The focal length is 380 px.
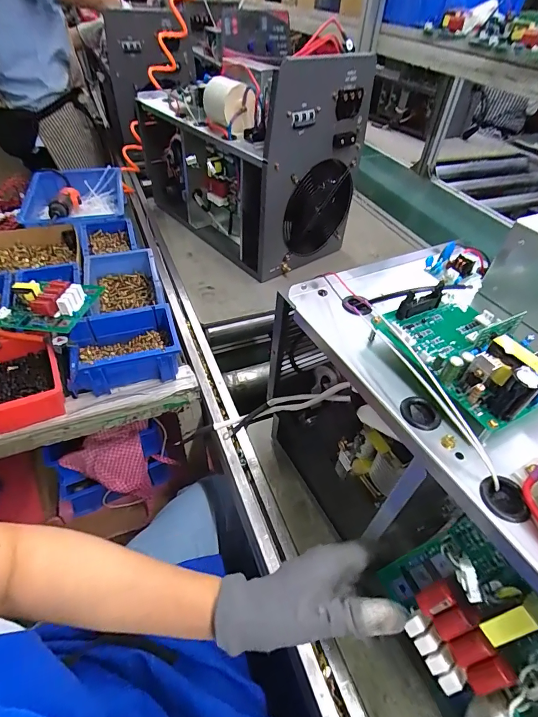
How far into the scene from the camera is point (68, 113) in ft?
4.057

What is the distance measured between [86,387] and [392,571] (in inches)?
18.17

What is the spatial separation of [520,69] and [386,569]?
86.7cm

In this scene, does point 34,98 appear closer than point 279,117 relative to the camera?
No

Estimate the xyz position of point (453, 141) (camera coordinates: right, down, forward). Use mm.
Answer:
(783, -919, 1597)

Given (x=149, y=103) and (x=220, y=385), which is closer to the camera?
(x=220, y=385)

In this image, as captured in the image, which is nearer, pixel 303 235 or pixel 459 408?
pixel 459 408

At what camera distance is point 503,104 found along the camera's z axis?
182.6 centimetres

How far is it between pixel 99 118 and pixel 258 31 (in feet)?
2.376

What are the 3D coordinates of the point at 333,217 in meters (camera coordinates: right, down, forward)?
(0.145, -0.317, 0.844)

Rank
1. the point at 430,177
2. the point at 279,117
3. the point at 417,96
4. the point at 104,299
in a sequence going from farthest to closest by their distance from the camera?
the point at 417,96, the point at 430,177, the point at 104,299, the point at 279,117

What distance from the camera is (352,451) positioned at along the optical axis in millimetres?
417

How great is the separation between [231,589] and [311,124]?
69.0 centimetres

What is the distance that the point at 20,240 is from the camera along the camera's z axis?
30.50 inches

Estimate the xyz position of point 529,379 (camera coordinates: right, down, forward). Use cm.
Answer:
(16.5, 1.4, 23.9)

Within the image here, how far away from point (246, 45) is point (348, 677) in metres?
1.581

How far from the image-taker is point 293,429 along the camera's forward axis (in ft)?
1.734

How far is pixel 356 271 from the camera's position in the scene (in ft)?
1.334

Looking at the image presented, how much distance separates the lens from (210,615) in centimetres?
29.6

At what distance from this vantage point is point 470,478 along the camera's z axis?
25.2cm

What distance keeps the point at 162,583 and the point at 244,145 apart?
0.700 m

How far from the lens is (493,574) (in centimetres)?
26.6

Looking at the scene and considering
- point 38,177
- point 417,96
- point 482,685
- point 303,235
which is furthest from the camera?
point 417,96
